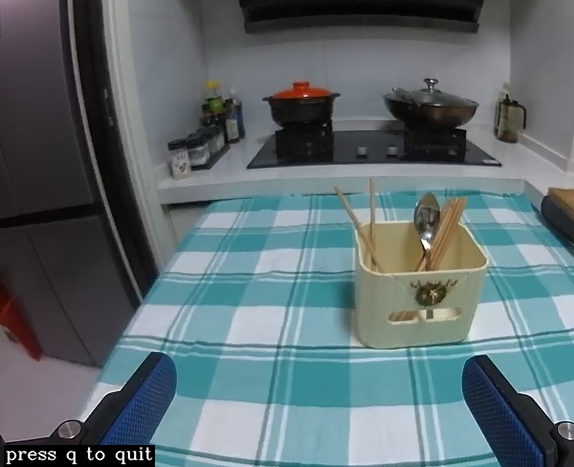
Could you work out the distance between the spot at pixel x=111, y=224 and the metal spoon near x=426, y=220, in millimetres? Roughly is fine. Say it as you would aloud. Eight hundred sixty millimetres
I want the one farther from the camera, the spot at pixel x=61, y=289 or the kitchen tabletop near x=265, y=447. The spot at pixel x=61, y=289
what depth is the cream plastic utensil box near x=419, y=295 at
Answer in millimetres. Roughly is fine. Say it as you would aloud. Three hundred seventy-one millimetres
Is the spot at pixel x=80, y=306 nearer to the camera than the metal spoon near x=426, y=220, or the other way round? The metal spoon near x=426, y=220
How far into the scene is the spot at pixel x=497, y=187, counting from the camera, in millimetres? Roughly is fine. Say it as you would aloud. Seven hundred eighty-eight millimetres
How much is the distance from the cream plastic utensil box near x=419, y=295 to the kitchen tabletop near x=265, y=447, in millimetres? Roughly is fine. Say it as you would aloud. Two hundred forty-five millimetres
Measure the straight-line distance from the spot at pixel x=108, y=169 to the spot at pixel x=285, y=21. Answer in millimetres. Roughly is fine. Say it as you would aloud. Eight hundred fifty-four millimetres
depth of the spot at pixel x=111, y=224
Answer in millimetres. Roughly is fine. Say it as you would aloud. Nine hundred twenty-three millimetres
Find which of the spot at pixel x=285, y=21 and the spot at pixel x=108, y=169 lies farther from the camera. The spot at pixel x=285, y=21
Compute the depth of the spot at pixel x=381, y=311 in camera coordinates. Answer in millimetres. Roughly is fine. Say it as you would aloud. Three hundred ninety-two millimetres
